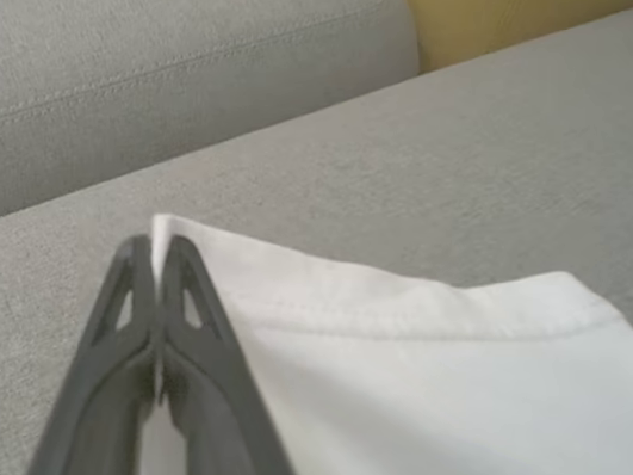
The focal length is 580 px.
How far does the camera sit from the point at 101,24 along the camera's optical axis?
0.385 m

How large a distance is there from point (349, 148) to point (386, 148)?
1.8 centimetres

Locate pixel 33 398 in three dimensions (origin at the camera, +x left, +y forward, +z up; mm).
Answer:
(91, 179, -54)

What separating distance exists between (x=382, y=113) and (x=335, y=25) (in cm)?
17.3

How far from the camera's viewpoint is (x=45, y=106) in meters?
0.351

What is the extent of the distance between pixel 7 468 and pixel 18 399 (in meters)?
0.023

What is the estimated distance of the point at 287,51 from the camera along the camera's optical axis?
1.490 ft

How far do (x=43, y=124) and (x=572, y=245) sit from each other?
0.297m

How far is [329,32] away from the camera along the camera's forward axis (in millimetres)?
477

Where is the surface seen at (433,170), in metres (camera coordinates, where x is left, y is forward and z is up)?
(-0.053, 0.295, 0.032)

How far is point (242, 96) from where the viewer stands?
1.436 feet

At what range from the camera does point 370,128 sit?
326 millimetres

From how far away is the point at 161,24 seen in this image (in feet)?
1.326

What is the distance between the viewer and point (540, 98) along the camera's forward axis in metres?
0.359

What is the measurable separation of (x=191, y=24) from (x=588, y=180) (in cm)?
27.1

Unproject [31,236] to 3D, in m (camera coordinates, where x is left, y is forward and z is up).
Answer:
(0.125, 0.240, -0.001)

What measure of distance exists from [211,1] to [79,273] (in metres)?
0.285

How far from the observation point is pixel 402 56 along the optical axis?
1.811ft
